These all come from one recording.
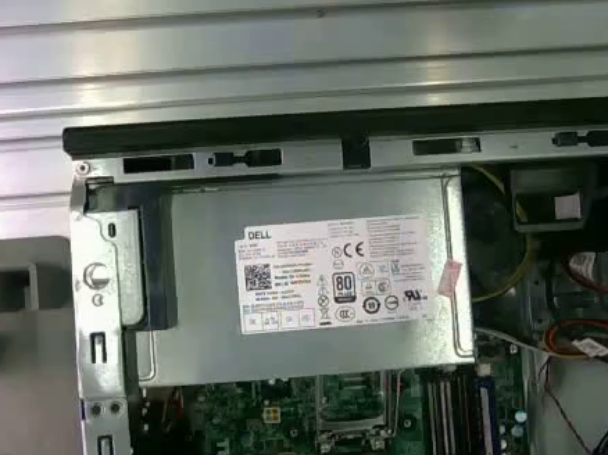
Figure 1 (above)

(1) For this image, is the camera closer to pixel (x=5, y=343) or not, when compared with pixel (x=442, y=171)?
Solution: nope
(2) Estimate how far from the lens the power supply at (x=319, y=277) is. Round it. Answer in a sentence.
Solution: Along the camera's viewing axis, the power supply at (x=319, y=277) is 22 cm out.
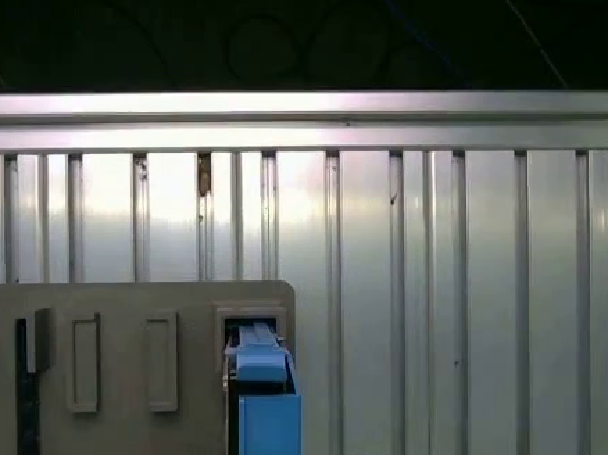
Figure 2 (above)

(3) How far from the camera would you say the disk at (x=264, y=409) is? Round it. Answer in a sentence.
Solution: The scene depth at the disk at (x=264, y=409) is 18 cm.
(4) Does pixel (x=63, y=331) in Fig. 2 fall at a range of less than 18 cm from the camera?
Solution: nope
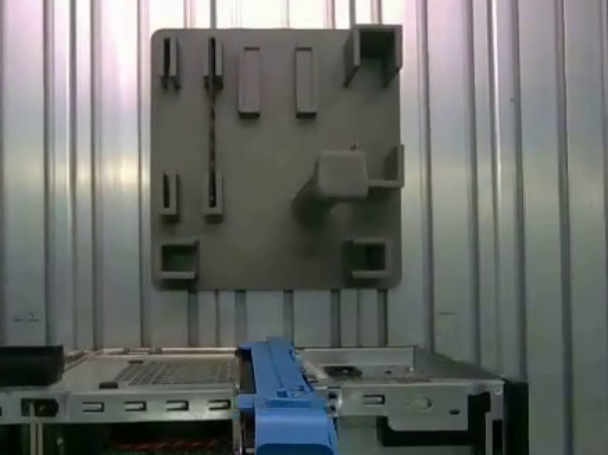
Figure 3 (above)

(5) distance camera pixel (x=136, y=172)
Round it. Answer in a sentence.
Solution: Pixel (x=136, y=172) is at a depth of 46 cm.
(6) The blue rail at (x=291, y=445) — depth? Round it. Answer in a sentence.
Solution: The picture puts the blue rail at (x=291, y=445) at a depth of 12 cm.
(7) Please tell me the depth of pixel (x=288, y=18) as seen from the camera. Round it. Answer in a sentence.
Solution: In camera coordinates, pixel (x=288, y=18) has a depth of 49 cm.
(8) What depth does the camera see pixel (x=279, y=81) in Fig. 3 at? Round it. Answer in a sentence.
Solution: The camera is separated from pixel (x=279, y=81) in Fig. 3 by 47 cm.
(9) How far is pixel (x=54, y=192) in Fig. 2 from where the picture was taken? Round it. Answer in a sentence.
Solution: Pixel (x=54, y=192) in Fig. 2 lies at roughly 33 cm from the camera.
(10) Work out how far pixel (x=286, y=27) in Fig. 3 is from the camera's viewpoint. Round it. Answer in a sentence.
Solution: The range from the camera to pixel (x=286, y=27) in Fig. 3 is 49 cm.
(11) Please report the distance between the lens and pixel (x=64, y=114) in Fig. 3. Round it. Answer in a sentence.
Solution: The camera is separated from pixel (x=64, y=114) in Fig. 3 by 45 cm.
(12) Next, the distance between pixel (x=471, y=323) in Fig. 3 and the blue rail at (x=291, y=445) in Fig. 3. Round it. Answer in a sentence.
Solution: The segment joining pixel (x=471, y=323) in Fig. 3 and the blue rail at (x=291, y=445) in Fig. 3 has a length of 39 cm.
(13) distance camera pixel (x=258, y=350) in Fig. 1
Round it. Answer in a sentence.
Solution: The distance between the lens and pixel (x=258, y=350) in Fig. 1 is 21 cm.
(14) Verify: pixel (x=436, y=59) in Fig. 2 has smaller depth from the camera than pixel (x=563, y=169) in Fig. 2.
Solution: nope
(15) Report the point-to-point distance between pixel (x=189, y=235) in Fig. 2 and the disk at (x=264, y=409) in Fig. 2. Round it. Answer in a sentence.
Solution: Measured point to point, pixel (x=189, y=235) in Fig. 2 and the disk at (x=264, y=409) in Fig. 2 are 18 cm apart.
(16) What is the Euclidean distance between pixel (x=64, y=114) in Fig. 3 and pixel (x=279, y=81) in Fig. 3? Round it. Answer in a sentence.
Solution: distance from pixel (x=64, y=114) in Fig. 3 to pixel (x=279, y=81) in Fig. 3 is roughly 18 cm
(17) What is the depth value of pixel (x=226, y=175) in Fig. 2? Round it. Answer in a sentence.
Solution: From where the picture was taken, pixel (x=226, y=175) in Fig. 2 is about 34 cm away.
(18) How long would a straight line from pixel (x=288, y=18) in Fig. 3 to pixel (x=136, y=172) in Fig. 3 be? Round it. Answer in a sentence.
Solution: A string stretched from pixel (x=288, y=18) in Fig. 3 to pixel (x=136, y=172) in Fig. 3 would measure 19 cm.
